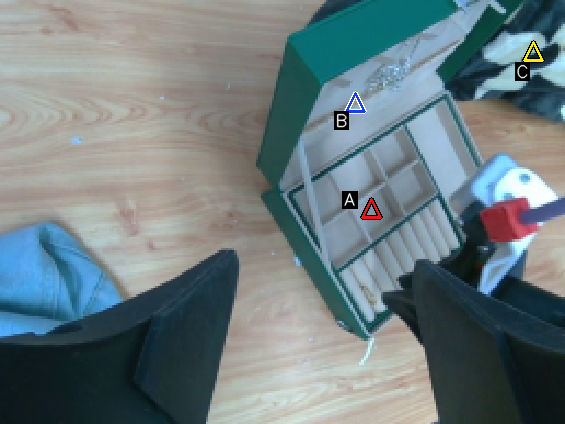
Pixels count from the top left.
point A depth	38.6 centimetres
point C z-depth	35.5 centimetres
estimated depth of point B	31.5 centimetres
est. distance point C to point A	22.7 centimetres
